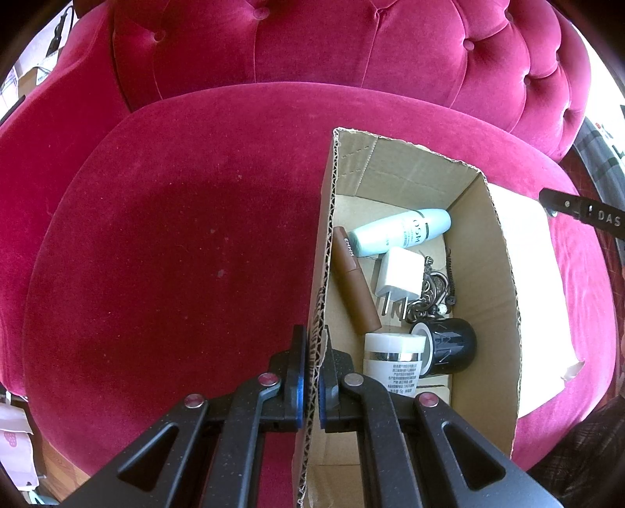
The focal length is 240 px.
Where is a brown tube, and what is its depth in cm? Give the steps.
Pixel: (346, 269)
Edge pixels: (337, 285), (363, 275)
Size in pixels = √((363 - 337)² + (285 - 275)²) = 28 px
True size ≈ 1.8 cm
Distance = focal length · true size / size in pixels = 240 · 1.8 / 28 = 15.4 cm
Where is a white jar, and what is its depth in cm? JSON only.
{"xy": [391, 355], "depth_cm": 12.1}
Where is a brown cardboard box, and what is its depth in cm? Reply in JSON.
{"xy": [376, 177], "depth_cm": 16.8}
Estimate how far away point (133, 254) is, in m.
0.169
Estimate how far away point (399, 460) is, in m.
0.044
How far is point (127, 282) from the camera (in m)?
0.160
